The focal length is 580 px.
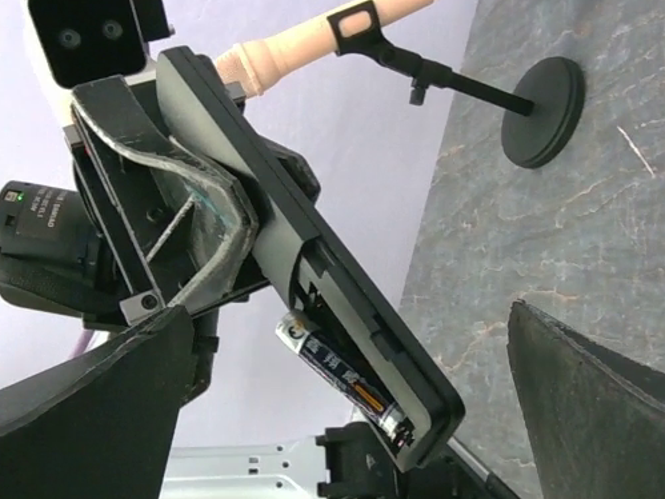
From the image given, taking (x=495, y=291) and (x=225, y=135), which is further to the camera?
(x=495, y=291)

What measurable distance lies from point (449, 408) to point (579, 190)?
446 millimetres

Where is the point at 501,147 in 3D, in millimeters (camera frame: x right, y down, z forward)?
(195, -117, 656)

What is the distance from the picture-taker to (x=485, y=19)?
0.759 metres

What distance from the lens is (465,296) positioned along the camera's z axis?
25.87 inches

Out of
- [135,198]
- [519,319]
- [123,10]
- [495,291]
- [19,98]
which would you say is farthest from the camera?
[19,98]

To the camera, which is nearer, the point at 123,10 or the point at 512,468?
the point at 123,10

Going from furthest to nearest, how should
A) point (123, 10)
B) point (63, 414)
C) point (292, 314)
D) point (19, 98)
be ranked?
point (19, 98) → point (123, 10) → point (292, 314) → point (63, 414)

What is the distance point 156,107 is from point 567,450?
0.198 m

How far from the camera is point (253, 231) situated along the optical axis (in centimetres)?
16.5

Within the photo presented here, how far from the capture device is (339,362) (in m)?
0.150

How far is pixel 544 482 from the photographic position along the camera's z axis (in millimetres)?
121

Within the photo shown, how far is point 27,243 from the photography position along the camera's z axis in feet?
0.952

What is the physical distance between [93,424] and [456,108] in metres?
0.758

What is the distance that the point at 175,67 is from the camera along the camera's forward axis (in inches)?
7.32

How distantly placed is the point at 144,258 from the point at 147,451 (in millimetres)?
114

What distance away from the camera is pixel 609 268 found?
0.456m

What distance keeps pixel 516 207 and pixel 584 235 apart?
113mm

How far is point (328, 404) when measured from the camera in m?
0.885

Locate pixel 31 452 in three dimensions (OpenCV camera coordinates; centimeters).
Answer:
(-4.0, 2.7, 7.8)

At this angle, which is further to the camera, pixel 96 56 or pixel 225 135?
pixel 96 56

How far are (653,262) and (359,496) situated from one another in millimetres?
316

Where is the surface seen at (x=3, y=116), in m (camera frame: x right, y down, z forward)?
(-0.400, -0.162, 0.712)
